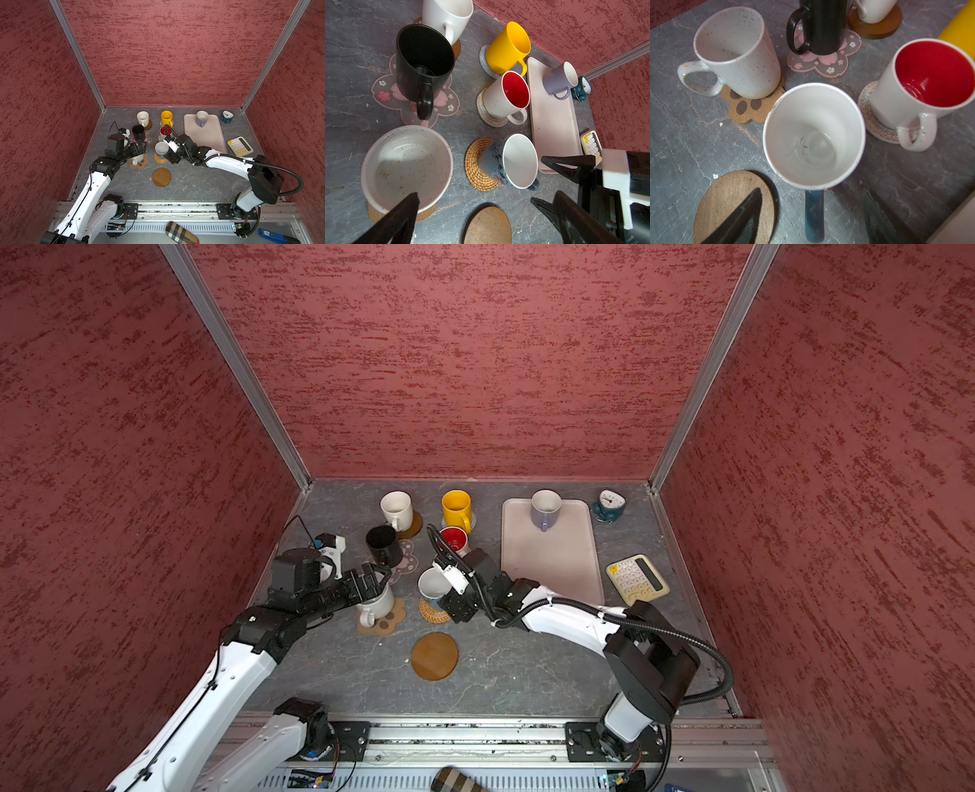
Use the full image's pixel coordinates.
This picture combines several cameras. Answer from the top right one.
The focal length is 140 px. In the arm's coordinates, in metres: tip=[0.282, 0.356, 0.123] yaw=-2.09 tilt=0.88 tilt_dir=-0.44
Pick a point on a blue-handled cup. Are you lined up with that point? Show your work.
Blue-handled cup: at (813, 135)
Going straight down, the gripper lands at: (810, 194)
Offset right in the image ≈ -0.001 m
Offset up in the image ≈ 0.070 m
Image right, in the arm's axes = (cos(yaw), sin(yaw)) = (cos(-2.09), sin(-2.09)) = (-0.496, -0.868)
Image up, in the arm's axes = (-sin(yaw), cos(yaw)) = (0.868, -0.496)
Move = offset right × image right + offset up × image up = -0.001 × (-0.496, -0.868) + 0.070 × (0.868, -0.496) = (0.061, -0.034) m
New position = tip + move = (0.282, 0.356) + (0.061, -0.034) = (0.343, 0.322) m
Distance to move = √(0.061² + (-0.034)²) = 0.070 m
Lined up (within 0.02 m)? 0.070 ≥ 0.02, so no
